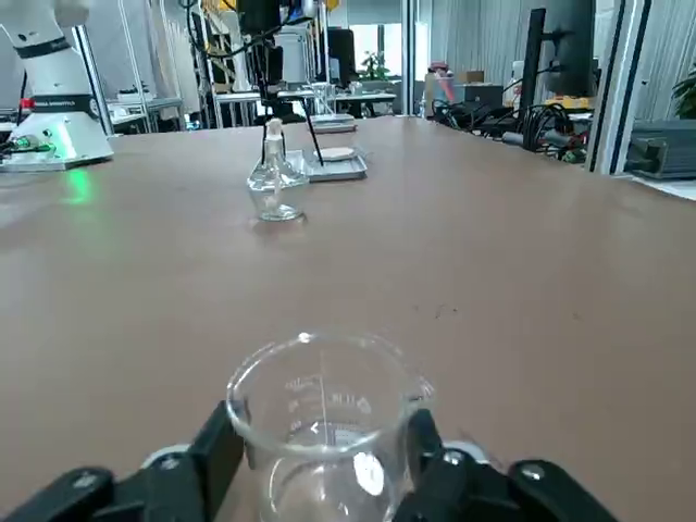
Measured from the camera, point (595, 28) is 108.5 centimetres away.
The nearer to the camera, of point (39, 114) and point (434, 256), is point (434, 256).
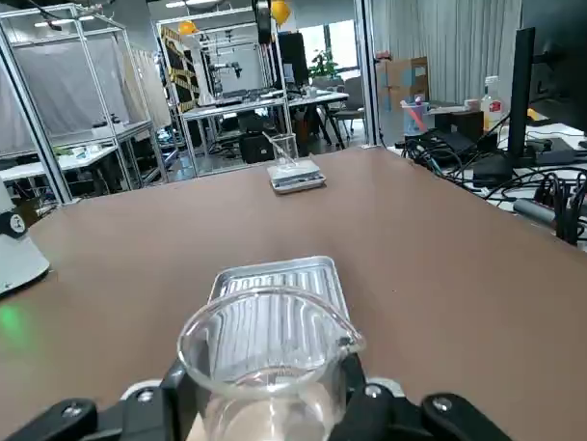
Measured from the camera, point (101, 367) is 47.9 centimetres away.
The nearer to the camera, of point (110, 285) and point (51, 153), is point (110, 285).
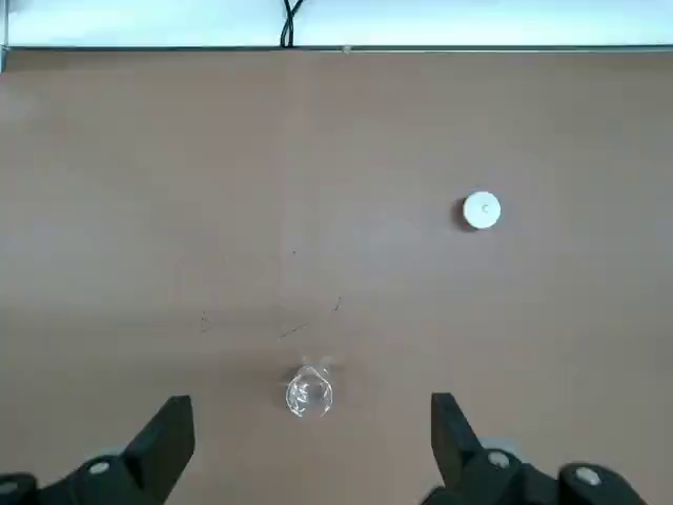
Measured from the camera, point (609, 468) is 58.6 centimetres away.
